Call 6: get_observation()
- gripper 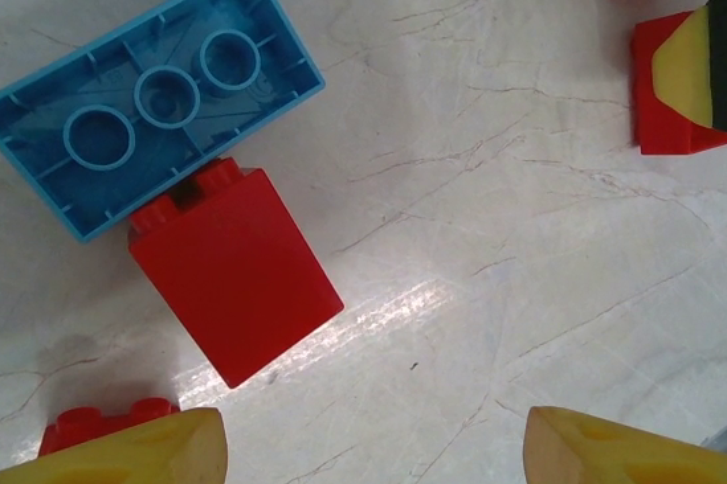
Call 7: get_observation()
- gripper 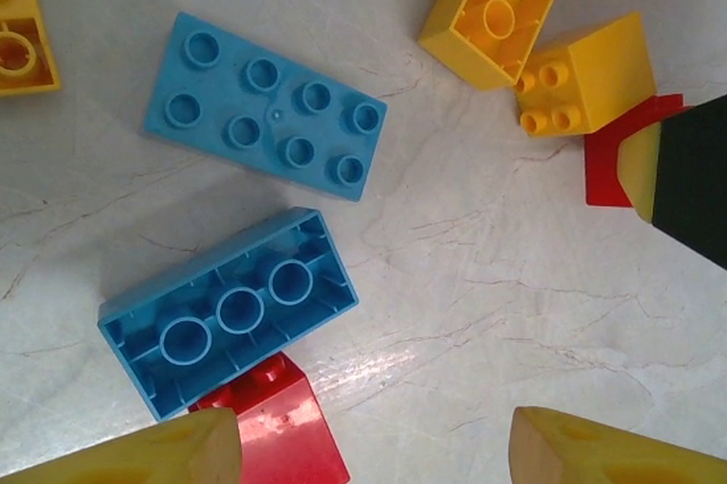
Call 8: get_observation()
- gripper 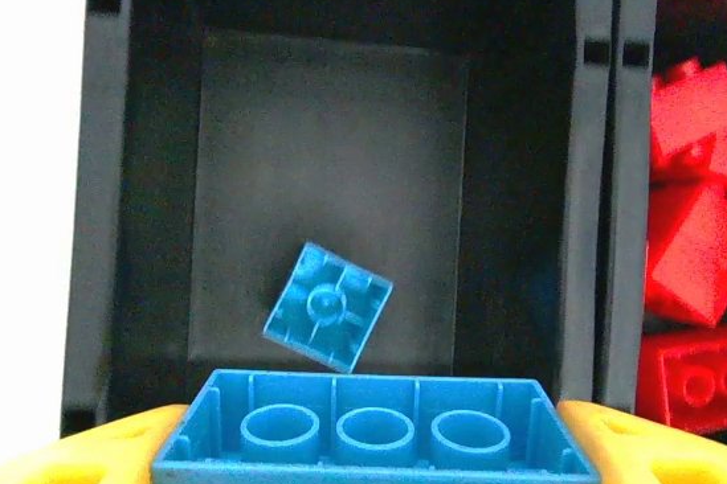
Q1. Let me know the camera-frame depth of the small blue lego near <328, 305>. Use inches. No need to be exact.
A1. 7 inches.

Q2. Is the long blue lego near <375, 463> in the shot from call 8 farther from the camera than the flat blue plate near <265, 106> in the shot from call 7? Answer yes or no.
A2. No.

